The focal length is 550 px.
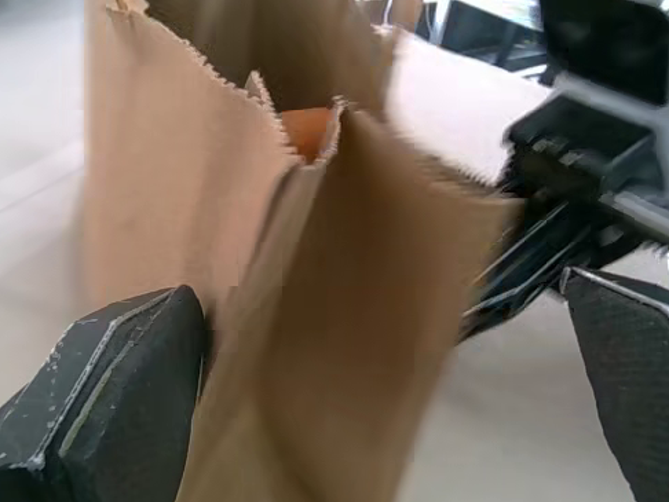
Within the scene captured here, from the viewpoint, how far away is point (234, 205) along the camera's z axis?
3.54 inches

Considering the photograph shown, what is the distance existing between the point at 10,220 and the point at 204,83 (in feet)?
0.782

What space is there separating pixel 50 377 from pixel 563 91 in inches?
7.17

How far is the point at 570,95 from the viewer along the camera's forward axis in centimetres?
18.7

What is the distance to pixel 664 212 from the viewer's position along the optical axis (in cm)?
16.0

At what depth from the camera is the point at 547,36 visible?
0.572 feet

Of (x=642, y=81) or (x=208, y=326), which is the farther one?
(x=642, y=81)

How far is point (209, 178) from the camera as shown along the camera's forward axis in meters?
0.096

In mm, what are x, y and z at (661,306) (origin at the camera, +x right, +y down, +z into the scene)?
(45, 8, 74)

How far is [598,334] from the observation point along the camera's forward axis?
9.0 cm

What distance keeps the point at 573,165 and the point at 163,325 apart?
0.139m

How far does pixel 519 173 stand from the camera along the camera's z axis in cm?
18.6

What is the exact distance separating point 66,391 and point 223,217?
4.0 centimetres

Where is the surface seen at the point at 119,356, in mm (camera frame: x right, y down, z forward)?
(-26, 13, 66)

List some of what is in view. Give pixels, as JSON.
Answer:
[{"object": "orange-brown plush toy", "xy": [307, 131]}]

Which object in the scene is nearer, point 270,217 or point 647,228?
point 270,217

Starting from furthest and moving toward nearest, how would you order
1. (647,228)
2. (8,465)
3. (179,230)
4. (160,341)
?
(647,228) > (179,230) > (160,341) > (8,465)

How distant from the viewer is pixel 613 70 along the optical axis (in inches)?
6.62
